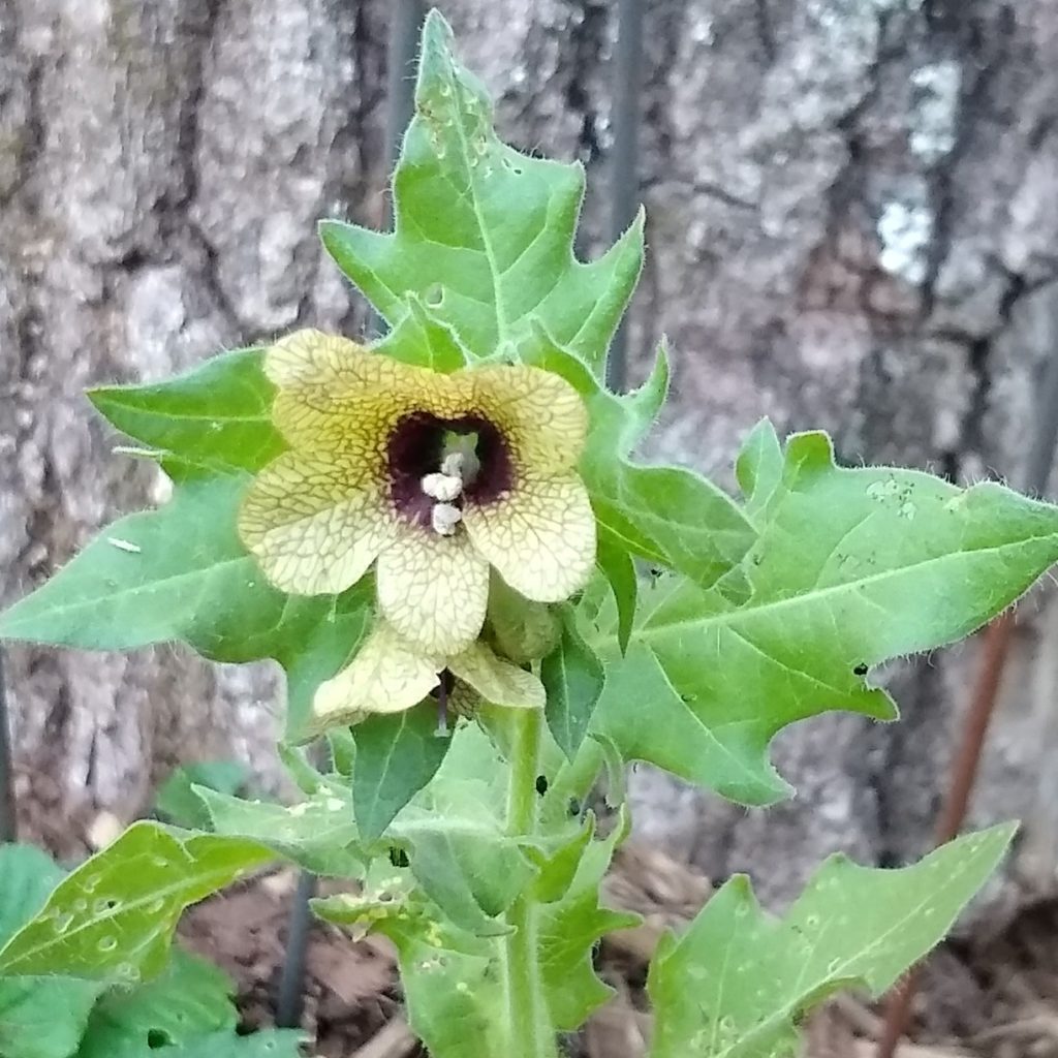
Input: Along the viewing direction, how far away is the pale yellow petal seen at (313, 523)?
Output: about 170 millimetres
Input: Find which of the metal rod seen at (296, 956) and the hairy green leaf seen at (483, 227) lies farther from the camera.
Output: the metal rod
Input: Which is more close to camera, the surface at (368, 393) or the surface at (14, 25)?
Output: the surface at (368, 393)
Input: How much distance separates the camera from the dark purple flower center?
Output: about 175 millimetres
Input: Can you tell me which is farther away, the surface at (899, 738) or the hyoscyamus niger flower seen at (419, 489)?
Output: the surface at (899, 738)
Input: Give me the depth of the surface at (740, 51).
Output: about 250 millimetres
